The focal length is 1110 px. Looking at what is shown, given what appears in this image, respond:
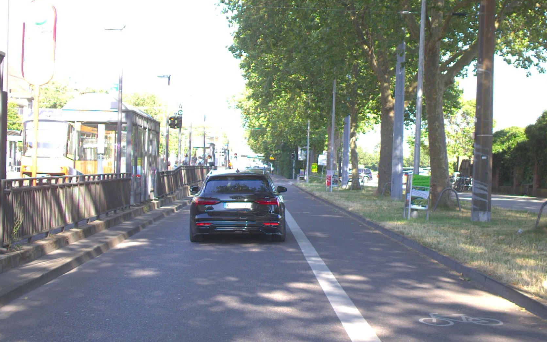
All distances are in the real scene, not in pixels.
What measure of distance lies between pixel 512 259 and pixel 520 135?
4910 centimetres

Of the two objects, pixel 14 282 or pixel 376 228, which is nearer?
pixel 14 282

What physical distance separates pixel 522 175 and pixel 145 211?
39.6 meters

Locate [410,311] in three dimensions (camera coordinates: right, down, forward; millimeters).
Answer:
(1421, 1446, 11576)

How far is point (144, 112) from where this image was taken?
1181 inches

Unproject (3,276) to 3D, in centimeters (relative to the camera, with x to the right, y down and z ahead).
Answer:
(-328, 127, 1350)

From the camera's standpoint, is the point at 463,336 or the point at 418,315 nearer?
the point at 463,336

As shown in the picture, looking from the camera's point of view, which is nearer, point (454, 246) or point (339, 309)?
point (339, 309)

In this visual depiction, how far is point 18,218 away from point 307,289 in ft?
13.5

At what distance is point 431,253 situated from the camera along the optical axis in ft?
61.7

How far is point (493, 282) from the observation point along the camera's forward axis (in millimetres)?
13790

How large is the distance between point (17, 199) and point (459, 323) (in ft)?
21.9

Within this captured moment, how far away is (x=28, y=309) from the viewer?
37.6ft

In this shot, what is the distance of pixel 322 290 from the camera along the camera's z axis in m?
13.4

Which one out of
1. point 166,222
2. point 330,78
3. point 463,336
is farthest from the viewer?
point 330,78

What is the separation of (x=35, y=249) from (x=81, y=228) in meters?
4.90

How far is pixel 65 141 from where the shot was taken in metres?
53.4

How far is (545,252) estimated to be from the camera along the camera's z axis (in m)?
18.3

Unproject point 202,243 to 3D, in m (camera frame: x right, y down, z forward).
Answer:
(-1.36, 1.38, 21.31)

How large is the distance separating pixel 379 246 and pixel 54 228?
638cm

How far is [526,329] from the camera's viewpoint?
10.3 metres

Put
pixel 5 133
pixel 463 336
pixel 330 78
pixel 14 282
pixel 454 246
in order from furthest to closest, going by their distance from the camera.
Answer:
pixel 330 78 > pixel 454 246 > pixel 5 133 > pixel 14 282 > pixel 463 336

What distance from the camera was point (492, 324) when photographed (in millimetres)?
10650
